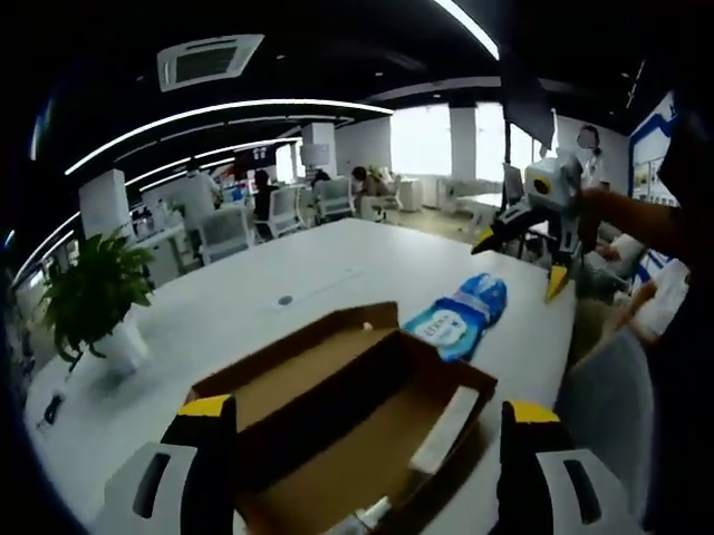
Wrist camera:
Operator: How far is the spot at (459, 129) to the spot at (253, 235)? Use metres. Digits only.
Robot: 4.225
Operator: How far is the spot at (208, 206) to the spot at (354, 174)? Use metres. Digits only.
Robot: 2.054
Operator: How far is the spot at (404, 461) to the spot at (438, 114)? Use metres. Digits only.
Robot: 5.378
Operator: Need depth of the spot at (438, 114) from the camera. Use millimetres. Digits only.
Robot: 3682
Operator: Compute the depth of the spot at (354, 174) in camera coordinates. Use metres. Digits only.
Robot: 3.124
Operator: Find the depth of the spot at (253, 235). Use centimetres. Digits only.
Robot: 205.7
